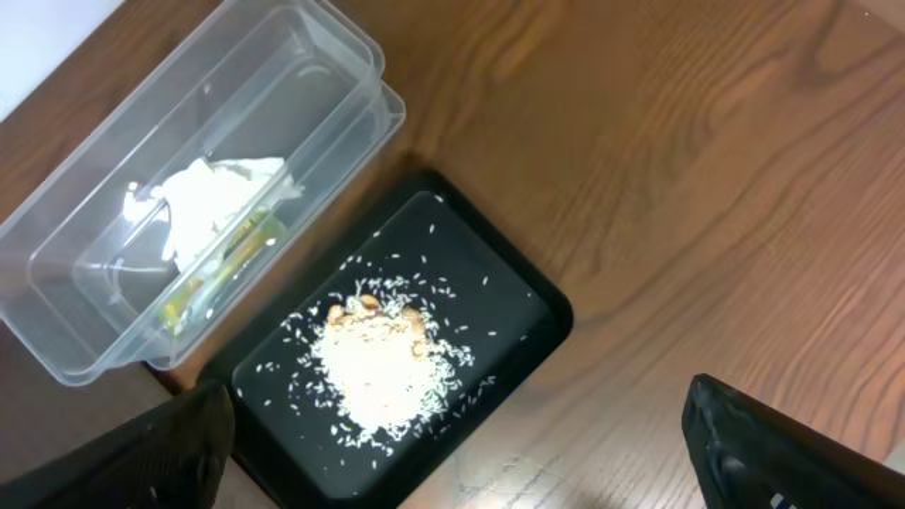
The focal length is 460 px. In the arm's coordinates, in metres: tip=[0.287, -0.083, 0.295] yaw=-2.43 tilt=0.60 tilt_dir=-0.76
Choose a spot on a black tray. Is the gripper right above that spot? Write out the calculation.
Black tray: pixel (434, 241)
Going straight down, the gripper lands at: (472, 353)
Error right in the image ≈ -0.034 m
Error up in the image ≈ 0.099 m
Image right, in the arm's axes = (cos(yaw), sin(yaw)) = (cos(-2.43), sin(-2.43)) = (-0.757, -0.653)
Image up, in the arm's axes = (-sin(yaw), cos(yaw)) = (0.653, -0.757)
Move = error right × image right + error up × image up = -0.034 × (-0.757, -0.653) + 0.099 × (0.653, -0.757) = (0.090, -0.053) m
Goal = tip + move = (0.287, -0.083) + (0.090, -0.053) = (0.377, -0.136) m
Distance to move = √(0.090² + (-0.053)²) = 0.104 m
Lined up (within 0.02 m)? 0.104 ≥ 0.02, so no
